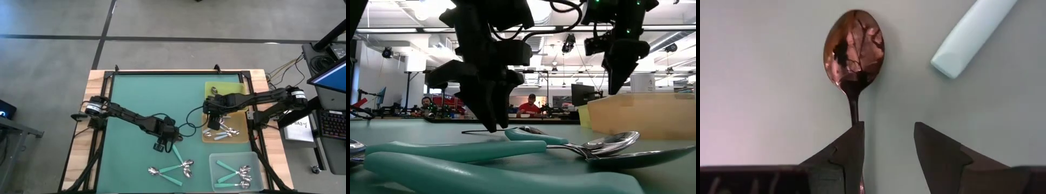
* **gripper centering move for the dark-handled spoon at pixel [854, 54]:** left: 2 centimeters / up: 4 centimeters
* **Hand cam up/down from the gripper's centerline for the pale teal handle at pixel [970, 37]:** up
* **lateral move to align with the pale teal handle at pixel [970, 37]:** right: 5 centimeters
